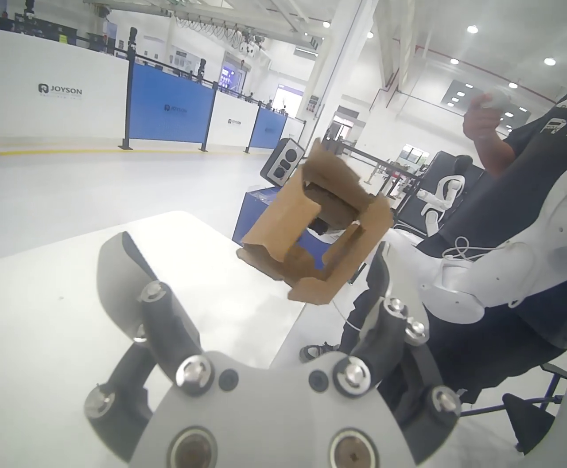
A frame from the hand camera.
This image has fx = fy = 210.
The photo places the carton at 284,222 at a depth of 13 centimeters.
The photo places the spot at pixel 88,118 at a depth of 245 centimeters.
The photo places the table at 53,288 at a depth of 41 centimeters.
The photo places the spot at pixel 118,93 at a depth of 254 centimeters.
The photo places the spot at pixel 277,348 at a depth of 49 centimeters.
